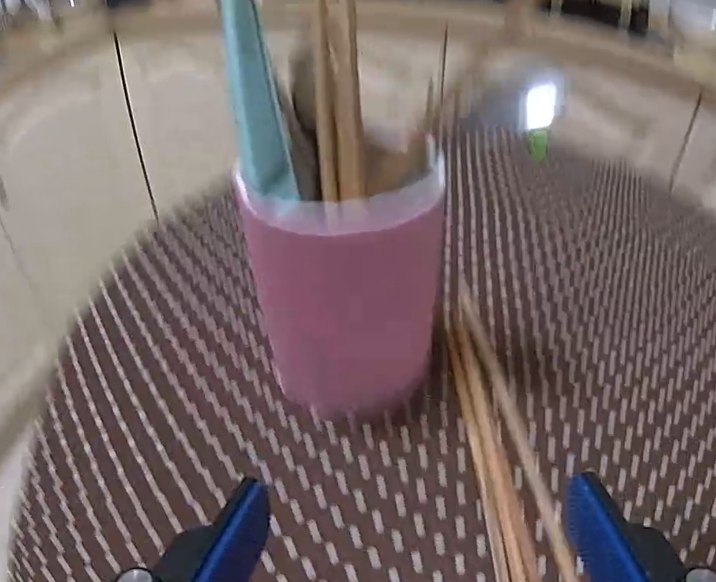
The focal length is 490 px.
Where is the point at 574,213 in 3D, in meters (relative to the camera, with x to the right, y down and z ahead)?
(0.165, -0.064, 0.348)

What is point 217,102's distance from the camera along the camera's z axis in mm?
949

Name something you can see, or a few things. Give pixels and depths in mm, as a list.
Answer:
- table (690, 334): 251 mm
- cup (344, 294): 172 mm
- spatula (253, 97): 172 mm

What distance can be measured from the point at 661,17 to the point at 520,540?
1033 millimetres

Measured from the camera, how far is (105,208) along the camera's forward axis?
43.65 inches

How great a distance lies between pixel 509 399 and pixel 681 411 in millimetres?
99

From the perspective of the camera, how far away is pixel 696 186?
628 mm

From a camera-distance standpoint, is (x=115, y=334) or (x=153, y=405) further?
(x=115, y=334)

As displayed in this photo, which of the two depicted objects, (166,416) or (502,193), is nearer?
(166,416)

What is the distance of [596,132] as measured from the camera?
2.184ft

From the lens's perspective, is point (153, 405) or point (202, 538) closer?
point (202, 538)

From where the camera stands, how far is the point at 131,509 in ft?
0.596

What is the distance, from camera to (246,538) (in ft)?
0.312

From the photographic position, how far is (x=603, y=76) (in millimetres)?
609

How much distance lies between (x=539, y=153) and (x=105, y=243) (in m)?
1.092

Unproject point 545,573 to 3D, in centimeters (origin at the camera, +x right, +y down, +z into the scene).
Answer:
(7.1, 10.8, 15.5)

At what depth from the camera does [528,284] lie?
0.285 metres

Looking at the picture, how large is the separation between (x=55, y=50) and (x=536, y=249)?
1051 millimetres
